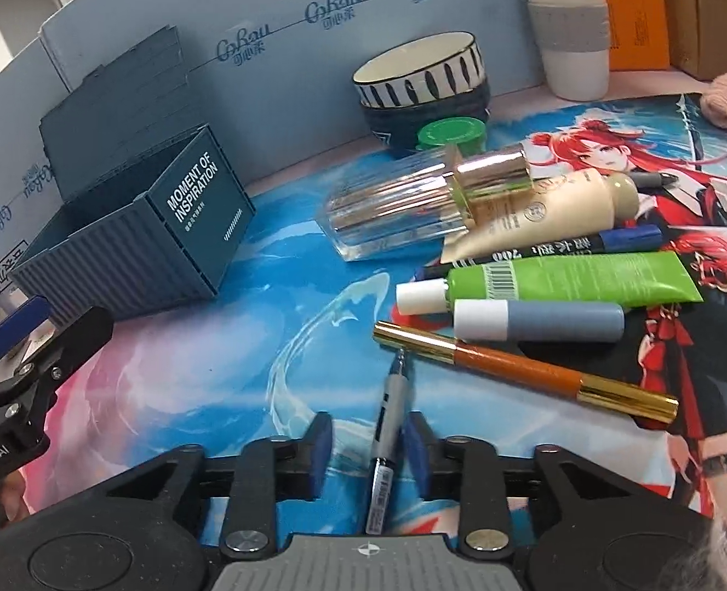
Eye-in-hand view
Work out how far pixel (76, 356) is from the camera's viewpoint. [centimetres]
14 cm
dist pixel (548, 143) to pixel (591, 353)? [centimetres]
20 cm
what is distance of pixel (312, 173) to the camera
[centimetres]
37 cm
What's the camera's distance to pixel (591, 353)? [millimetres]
161 mm
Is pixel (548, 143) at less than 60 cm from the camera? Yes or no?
yes
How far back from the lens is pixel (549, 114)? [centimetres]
33 cm
